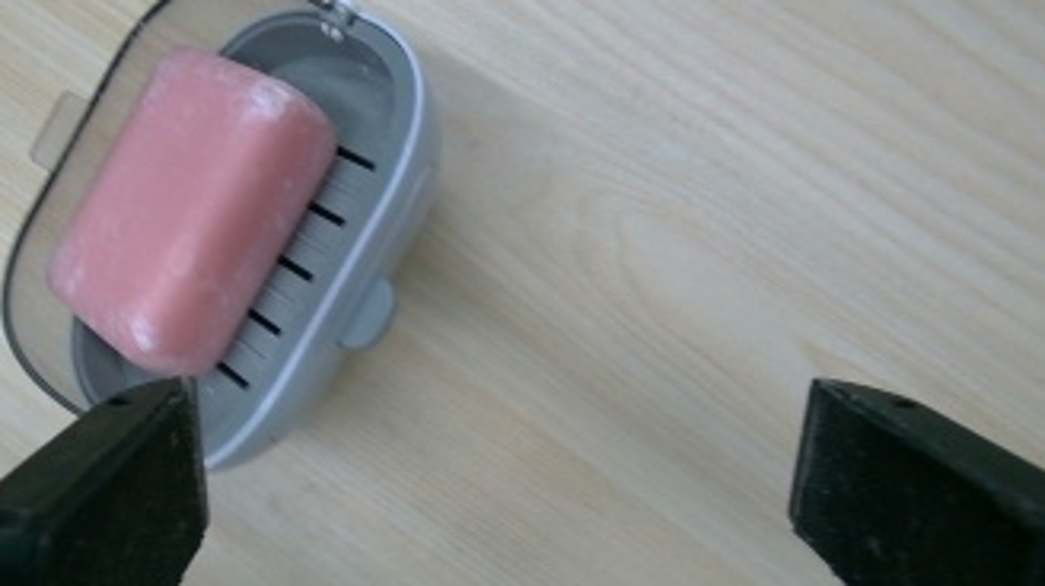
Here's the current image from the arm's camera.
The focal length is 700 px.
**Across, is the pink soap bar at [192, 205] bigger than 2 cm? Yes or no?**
Yes

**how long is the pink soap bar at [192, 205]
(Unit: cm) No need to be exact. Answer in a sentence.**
It measures roughly 8 cm.

